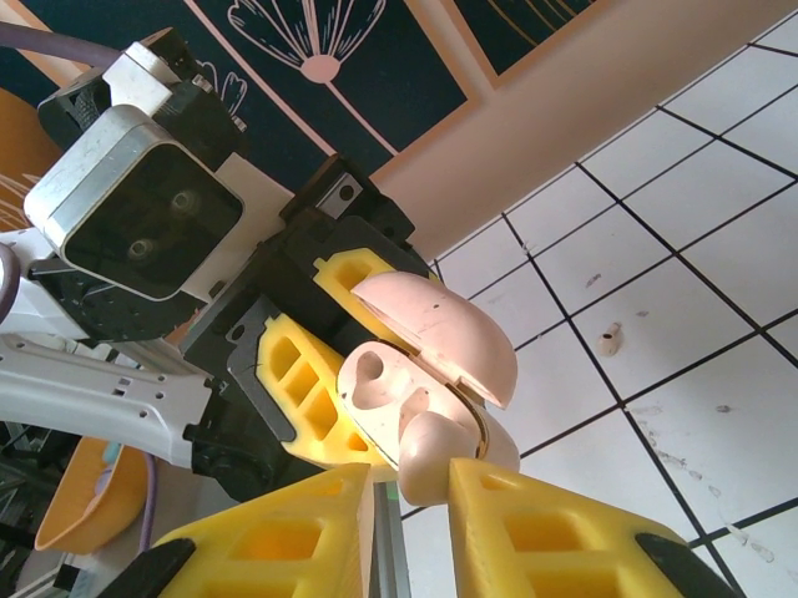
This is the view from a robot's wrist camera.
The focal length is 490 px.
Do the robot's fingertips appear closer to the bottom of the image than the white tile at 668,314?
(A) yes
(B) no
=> (A) yes
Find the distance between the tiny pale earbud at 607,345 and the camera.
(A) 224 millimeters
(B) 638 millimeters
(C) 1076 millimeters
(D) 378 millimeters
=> (D) 378 millimeters
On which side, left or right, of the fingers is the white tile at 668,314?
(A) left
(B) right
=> (B) right
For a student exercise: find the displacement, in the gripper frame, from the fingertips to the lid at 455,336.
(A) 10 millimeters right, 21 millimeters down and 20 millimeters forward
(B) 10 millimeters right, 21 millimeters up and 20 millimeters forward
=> (B) 10 millimeters right, 21 millimeters up and 20 millimeters forward
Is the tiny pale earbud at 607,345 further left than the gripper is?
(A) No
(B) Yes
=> (A) No
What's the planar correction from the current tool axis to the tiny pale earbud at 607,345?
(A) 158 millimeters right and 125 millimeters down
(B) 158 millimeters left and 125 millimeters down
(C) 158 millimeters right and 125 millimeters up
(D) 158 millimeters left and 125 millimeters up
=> (A) 158 millimeters right and 125 millimeters down
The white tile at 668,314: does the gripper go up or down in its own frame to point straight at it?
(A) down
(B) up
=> (A) down
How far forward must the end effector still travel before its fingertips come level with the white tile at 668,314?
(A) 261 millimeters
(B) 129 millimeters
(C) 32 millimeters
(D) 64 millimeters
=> (A) 261 millimeters
